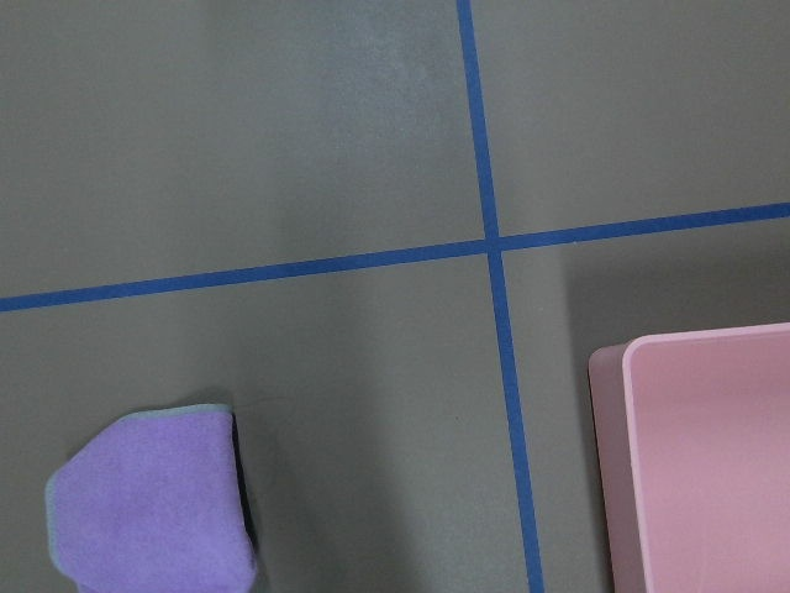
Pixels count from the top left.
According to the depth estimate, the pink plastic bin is 38.7 cm from the camera.
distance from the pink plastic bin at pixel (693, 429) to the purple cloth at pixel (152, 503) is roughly 36.9 cm
